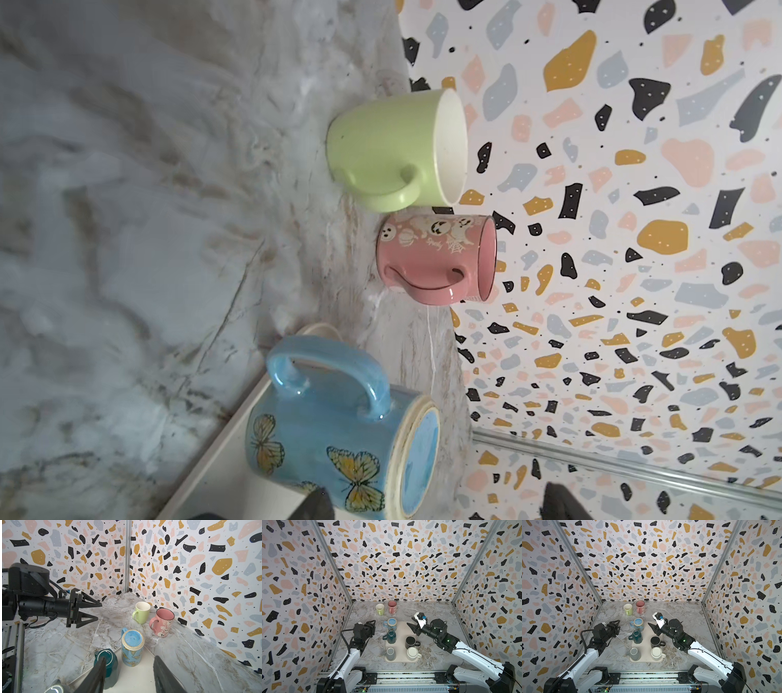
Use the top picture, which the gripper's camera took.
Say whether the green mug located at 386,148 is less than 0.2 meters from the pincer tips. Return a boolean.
False
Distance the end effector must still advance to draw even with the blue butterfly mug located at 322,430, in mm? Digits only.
106
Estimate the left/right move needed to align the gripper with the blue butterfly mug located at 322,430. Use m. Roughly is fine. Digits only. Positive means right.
-0.07
